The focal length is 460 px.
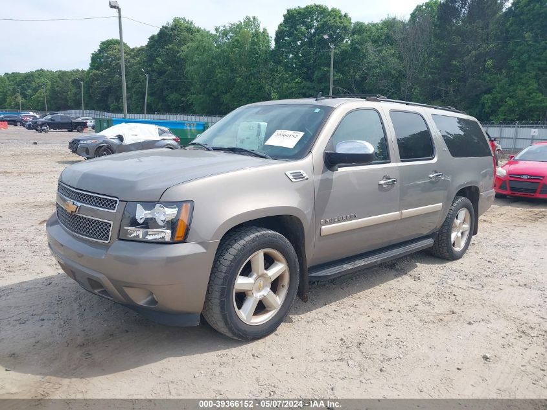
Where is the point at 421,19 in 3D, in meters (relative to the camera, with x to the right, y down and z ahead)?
(17.97, -22.58, 55.48)

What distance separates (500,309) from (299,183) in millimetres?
2339

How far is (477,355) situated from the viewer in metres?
3.42

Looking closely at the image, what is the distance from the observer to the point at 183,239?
9.78 feet

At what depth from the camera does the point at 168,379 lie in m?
2.97

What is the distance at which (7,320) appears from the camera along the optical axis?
3.77m

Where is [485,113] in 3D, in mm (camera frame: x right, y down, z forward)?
(22294, -9666, 48017)

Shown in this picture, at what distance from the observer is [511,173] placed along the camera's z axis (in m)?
10.6

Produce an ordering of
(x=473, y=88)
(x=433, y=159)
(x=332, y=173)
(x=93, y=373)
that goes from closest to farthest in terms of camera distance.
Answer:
(x=93, y=373) < (x=332, y=173) < (x=433, y=159) < (x=473, y=88)

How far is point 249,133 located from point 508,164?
9.35m

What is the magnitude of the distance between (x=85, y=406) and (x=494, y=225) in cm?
757

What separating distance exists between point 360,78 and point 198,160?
55439mm

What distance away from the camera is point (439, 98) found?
169 ft

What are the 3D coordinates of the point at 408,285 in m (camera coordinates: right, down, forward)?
(1.43, 0.86, 4.85)

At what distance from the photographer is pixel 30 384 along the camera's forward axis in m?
2.88

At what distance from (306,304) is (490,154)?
370cm

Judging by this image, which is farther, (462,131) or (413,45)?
(413,45)

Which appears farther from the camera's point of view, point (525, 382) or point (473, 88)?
point (473, 88)

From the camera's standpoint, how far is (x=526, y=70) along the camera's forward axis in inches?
1788

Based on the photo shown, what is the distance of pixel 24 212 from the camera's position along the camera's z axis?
7731 mm

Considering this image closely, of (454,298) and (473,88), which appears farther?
(473,88)

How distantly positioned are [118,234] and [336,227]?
71.4 inches

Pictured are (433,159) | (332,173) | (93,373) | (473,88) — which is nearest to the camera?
(93,373)
